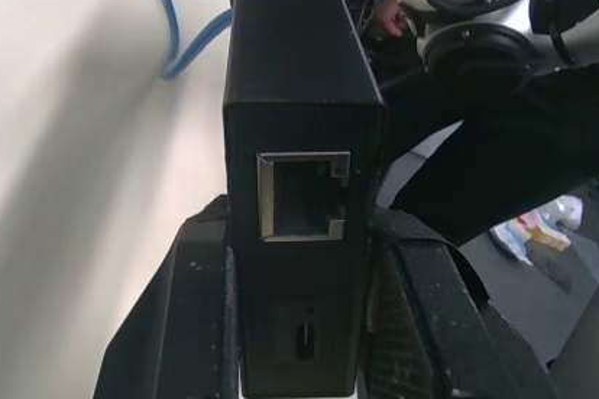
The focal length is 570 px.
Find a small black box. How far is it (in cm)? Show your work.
Position in the image: (304, 106)
Edges: (229, 191), (376, 191)
Apparent size = 376 - 229 = 147 px
True size: about 1.9 cm
Distance = focal length * true size / apparent size = 570 * 1.9 / 147 = 7.4 cm
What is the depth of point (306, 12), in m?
0.096
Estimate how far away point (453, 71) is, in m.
0.342
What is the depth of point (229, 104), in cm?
7.1
